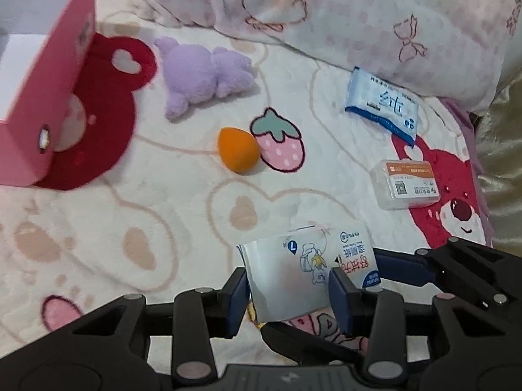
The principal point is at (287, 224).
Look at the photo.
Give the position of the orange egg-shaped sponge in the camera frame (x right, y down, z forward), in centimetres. -4.8, -4.7, 31.4
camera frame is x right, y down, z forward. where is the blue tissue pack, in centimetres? 13.6, -13.6, 44.1
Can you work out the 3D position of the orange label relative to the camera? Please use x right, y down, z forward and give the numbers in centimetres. 15.1, -1.4, 38.9
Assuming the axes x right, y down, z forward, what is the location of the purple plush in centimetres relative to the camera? -8.7, -13.2, 32.4
